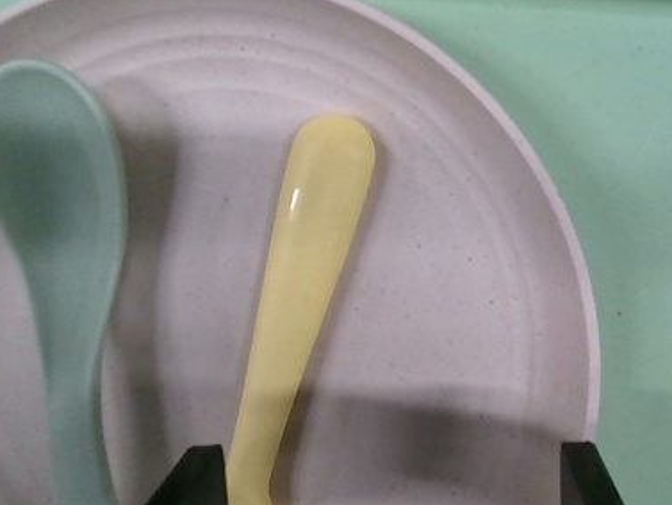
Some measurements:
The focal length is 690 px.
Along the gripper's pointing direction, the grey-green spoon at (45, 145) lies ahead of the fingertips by 0.017 meters.
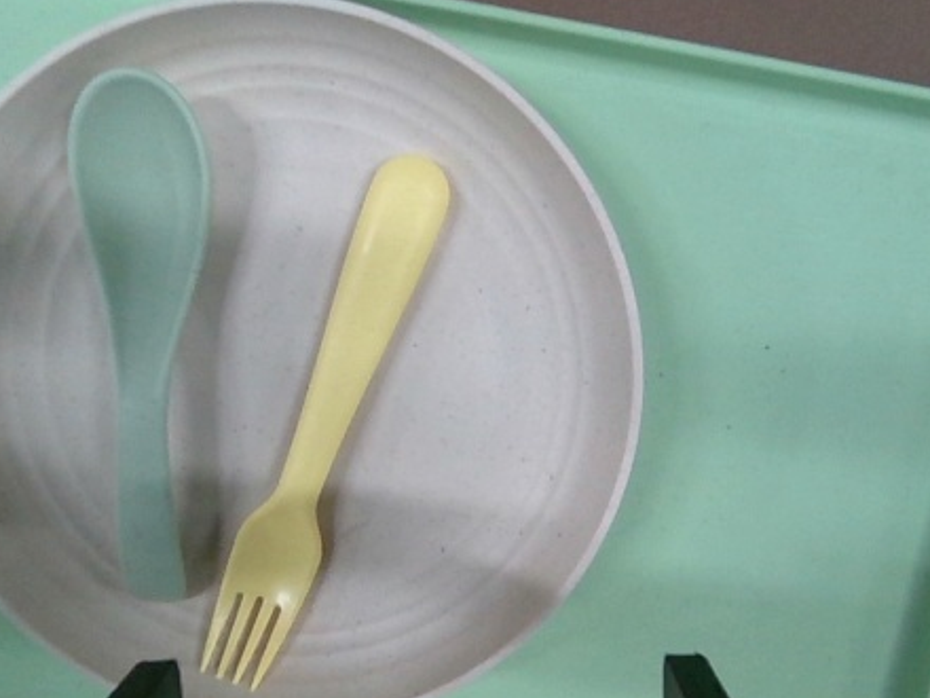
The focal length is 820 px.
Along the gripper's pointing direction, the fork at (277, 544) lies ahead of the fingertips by 0.075 meters.
